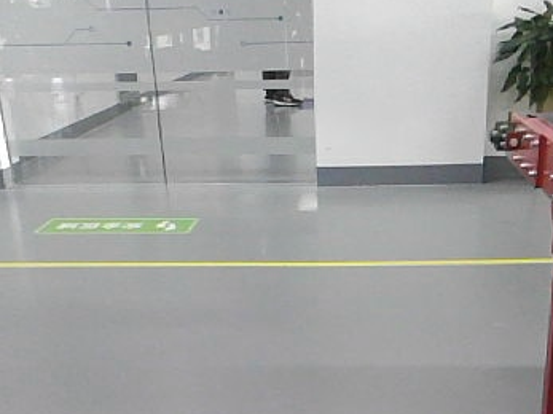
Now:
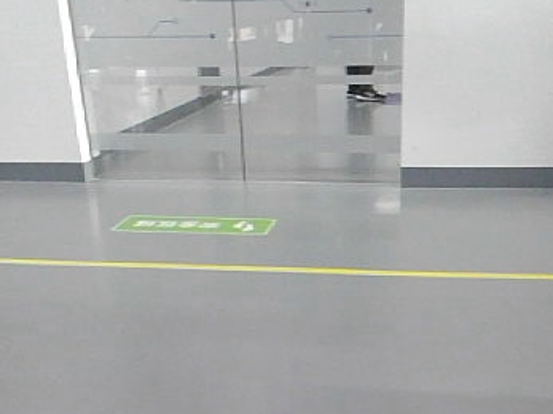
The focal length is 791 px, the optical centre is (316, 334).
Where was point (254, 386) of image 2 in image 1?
[180, 368]
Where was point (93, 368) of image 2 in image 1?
[23, 360]
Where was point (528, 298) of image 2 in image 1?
[433, 282]
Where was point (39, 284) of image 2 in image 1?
out of view
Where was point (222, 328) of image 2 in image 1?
[148, 319]
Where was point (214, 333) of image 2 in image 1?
[140, 324]
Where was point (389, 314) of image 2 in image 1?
[306, 300]
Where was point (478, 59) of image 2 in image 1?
[384, 64]
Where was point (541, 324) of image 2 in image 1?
[444, 303]
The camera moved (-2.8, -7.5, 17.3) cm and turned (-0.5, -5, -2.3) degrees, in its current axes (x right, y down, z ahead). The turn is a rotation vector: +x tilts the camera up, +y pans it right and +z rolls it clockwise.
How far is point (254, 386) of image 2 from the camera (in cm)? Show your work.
Same point in image 1: (180, 368)
Lens distortion: small
Corrected for the turn = (180, 368) rotated by (0.5, 5, 2.3) degrees = (249, 357)
Parallax in y = 357 - 386 = -29 px
Pixels from centre = 357 - 334 = 23 px
Depth = (focal length * move down - pixels from centre * move ahead) / parallax = (791 * (-7.5) - 23 * 17.3) / (-29) = (-5932.5 - 397.9) / (-29) = -6330.4 / (-29) = 218.3 cm
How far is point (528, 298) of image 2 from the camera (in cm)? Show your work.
Same point in image 1: (433, 282)
Lens distortion: small
Corrected for the turn = (433, 282) rotated by (0.5, 5, 2.3) degrees = (507, 280)
Parallax in x = 507 - 528 = -21 px
Pixels from centre = 507 - 316 = 191 px
Depth = (focal length * move right - pixels from centre * move ahead) / parallax = (791 * (-2.8) - 191 * 17.3) / (-21) = (-2214.8 - 3304.3) / (-21) = -5519.1 / (-21) = 262.8 cm
